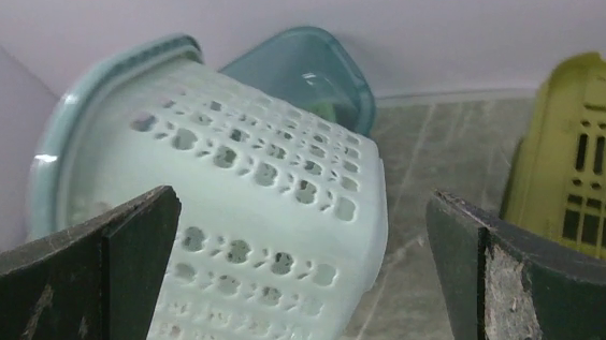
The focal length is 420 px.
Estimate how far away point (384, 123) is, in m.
0.729
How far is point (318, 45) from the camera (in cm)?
61.6
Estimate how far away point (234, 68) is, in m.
0.612
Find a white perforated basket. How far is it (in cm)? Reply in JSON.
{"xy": [277, 256], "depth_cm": 21.8}
